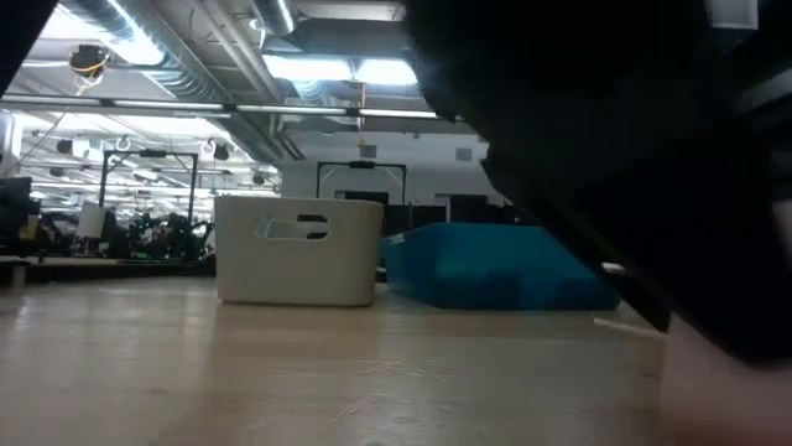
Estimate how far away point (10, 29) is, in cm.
31.8
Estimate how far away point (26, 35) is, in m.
0.327
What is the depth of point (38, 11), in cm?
31.9
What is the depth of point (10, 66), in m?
0.338
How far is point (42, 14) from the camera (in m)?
0.322
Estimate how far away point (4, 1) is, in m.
0.303
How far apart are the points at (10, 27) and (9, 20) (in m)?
0.006
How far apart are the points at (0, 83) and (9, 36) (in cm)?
4.7
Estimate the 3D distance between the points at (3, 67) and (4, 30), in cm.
3.5
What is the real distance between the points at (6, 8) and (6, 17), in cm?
0.8
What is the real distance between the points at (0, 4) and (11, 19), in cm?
1.2
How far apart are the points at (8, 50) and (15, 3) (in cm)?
4.2
